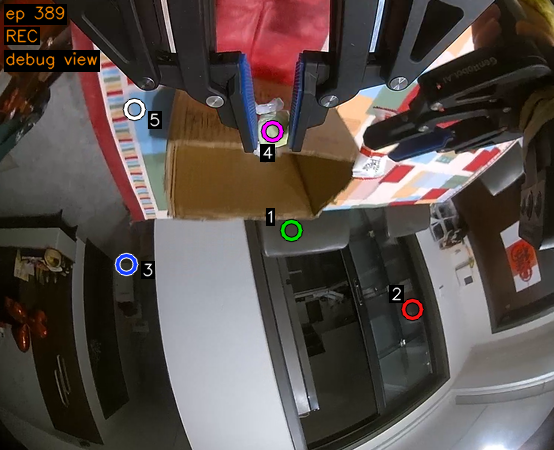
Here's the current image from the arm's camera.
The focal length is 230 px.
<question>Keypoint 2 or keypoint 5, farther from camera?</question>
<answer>keypoint 2</answer>
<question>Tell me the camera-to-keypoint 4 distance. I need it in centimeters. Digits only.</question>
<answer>12.3</answer>
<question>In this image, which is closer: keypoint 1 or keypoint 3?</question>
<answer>keypoint 1</answer>
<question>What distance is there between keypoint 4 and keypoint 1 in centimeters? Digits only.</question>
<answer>65.6</answer>
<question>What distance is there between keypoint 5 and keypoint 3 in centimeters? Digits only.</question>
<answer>338.3</answer>
